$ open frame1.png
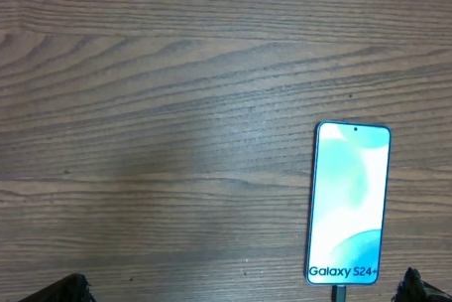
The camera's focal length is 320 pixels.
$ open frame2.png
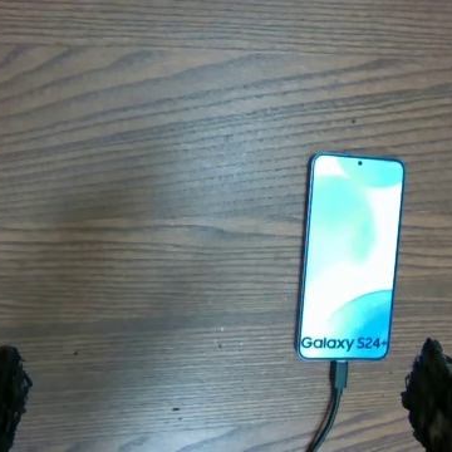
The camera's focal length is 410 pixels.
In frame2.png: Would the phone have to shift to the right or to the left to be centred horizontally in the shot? left
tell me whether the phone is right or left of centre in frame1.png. right
